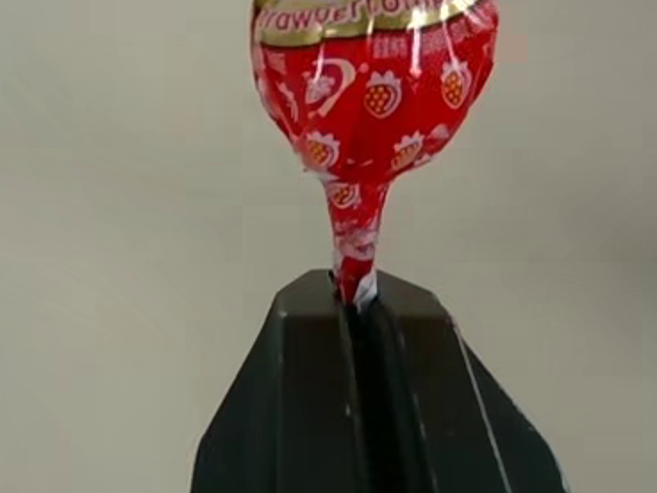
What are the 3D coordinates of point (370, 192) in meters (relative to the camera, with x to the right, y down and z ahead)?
(0.005, -0.007, 0.085)

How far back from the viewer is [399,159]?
0.083 metres

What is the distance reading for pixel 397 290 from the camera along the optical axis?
0.089 metres

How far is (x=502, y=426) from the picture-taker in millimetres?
66

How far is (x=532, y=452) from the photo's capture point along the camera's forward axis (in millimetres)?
64

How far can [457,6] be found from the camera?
8.1cm

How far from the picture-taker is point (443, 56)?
0.080 metres

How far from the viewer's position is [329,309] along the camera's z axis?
82 millimetres

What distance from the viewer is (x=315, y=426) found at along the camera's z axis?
64 millimetres

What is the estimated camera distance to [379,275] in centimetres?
9.4

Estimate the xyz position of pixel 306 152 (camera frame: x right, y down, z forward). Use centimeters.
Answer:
(-0.3, -1.1, 8.4)

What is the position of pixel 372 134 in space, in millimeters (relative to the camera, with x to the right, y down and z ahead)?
(5, -13, 81)
